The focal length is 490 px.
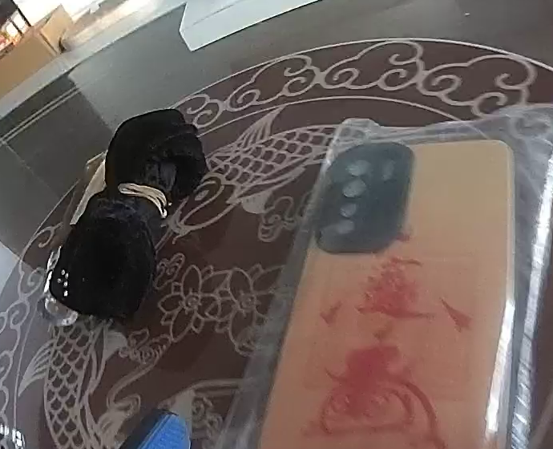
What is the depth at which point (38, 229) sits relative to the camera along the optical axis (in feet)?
0.95

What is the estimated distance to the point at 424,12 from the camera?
257 mm

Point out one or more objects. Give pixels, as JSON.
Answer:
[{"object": "clear bag", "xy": [385, 365]}]

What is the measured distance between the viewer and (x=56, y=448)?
18.2cm

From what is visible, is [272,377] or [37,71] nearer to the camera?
[272,377]

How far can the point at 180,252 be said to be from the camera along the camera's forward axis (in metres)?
0.21

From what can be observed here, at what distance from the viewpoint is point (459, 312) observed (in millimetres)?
128

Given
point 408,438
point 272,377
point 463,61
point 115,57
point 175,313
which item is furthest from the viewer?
point 115,57

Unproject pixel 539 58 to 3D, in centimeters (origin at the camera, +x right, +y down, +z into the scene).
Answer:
(11.7, -8.1, 19.8)

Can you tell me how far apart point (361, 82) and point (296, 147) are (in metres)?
0.05

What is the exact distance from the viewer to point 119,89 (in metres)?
0.36

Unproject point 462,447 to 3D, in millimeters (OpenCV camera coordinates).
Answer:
(44, 55, 106)

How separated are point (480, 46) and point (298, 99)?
0.311 ft

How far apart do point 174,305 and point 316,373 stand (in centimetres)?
8.1

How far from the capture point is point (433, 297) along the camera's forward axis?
5.29 inches

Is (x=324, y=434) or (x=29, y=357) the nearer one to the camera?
(x=324, y=434)

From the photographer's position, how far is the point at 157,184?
217mm

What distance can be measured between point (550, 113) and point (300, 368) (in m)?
0.14
